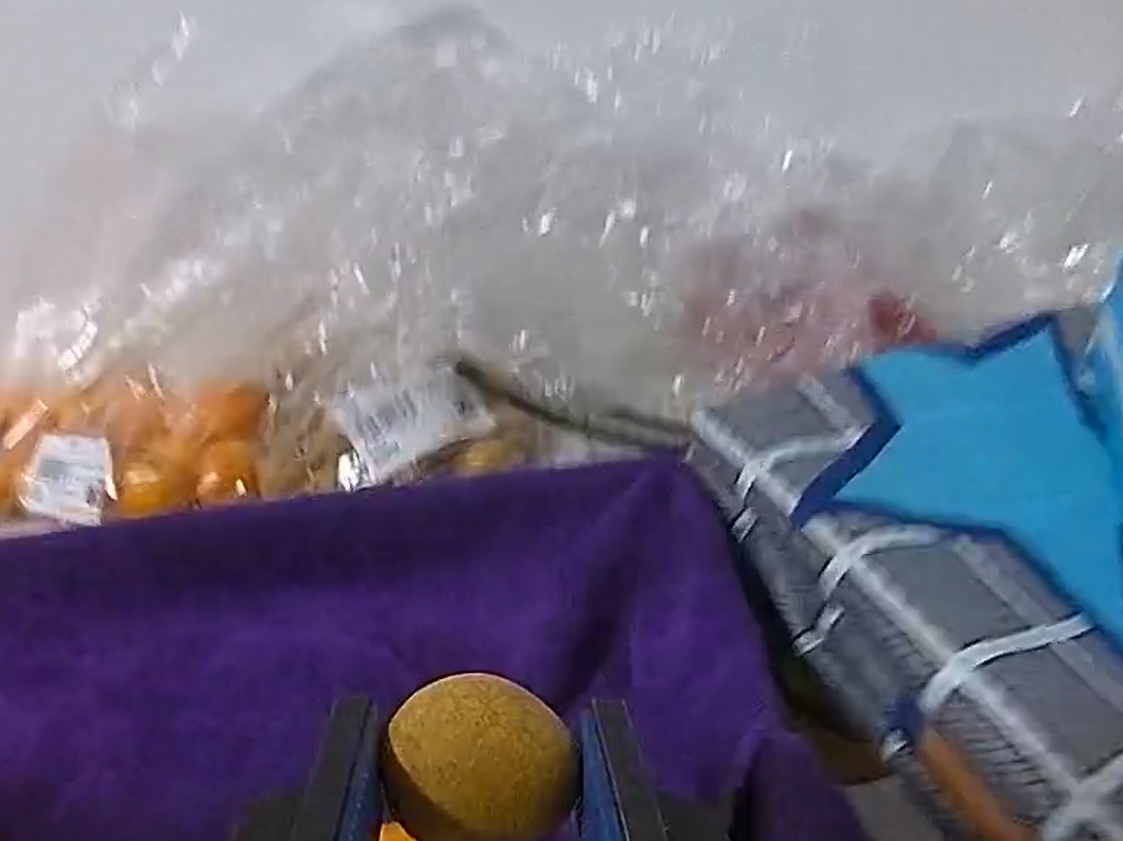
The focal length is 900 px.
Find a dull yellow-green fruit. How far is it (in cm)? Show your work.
Position in the image: (474, 757)
Edge pixels: (384, 767), (575, 756)
Span in pixels = sqrt((575 - 384)**2 + (767 - 756)**2) = 191 px
Physical span ~ 2.4 cm
Distance = focal length * physical span / span in pixels = 900 * 2.4 / 191 = 11.3 cm
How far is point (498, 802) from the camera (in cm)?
10.2
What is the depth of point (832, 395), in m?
0.27
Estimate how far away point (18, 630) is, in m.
0.31
